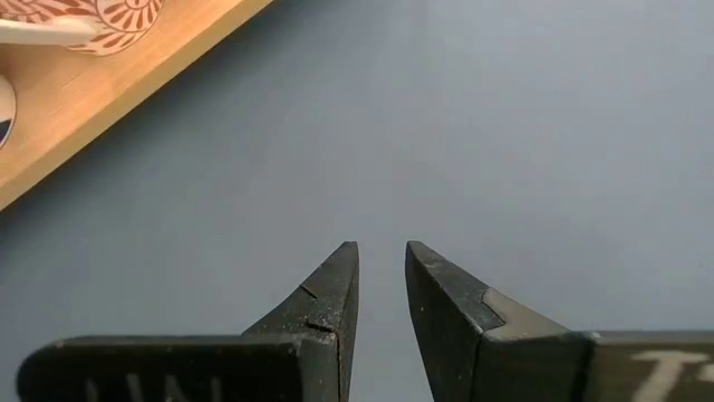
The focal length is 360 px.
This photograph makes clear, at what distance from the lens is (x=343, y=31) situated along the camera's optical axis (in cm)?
21.5

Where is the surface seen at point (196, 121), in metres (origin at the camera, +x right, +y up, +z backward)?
(-0.097, 0.050, -0.221)

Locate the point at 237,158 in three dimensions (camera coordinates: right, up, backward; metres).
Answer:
(-0.069, 0.026, -0.211)

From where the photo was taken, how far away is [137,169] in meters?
0.22

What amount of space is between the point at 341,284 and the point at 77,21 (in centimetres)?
19.6

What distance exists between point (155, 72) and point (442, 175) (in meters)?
0.16

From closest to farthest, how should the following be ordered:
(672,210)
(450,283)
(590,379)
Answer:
1. (590,379)
2. (450,283)
3. (672,210)

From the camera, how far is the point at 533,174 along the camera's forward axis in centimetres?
18.2

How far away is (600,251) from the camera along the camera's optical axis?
0.559 ft

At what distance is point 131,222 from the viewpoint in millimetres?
216

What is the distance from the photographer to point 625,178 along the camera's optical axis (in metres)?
0.17

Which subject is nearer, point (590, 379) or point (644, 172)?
point (590, 379)

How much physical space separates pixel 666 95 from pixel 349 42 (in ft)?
0.55

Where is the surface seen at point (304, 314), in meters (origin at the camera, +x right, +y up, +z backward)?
(-0.009, -0.020, -0.064)

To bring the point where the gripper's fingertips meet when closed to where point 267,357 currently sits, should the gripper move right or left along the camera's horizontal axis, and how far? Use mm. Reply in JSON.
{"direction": "left", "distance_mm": 19}

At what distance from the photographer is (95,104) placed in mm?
185

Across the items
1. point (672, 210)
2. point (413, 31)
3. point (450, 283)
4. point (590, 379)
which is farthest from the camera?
point (413, 31)

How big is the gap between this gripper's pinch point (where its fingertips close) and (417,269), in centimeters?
1.7

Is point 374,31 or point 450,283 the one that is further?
point 374,31

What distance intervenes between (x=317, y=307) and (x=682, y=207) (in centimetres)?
19.1

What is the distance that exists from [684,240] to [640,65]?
0.292 ft

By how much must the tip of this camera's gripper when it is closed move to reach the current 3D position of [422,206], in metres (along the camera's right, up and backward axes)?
(0.024, 0.017, -0.079)

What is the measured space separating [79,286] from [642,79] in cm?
32.9

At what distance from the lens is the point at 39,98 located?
0.19m

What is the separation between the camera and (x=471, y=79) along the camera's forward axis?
7.73 inches

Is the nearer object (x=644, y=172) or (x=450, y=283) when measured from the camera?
(x=450, y=283)

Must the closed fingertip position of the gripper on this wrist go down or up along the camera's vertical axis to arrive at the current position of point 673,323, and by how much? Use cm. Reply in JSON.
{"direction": "down", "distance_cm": 3.6}
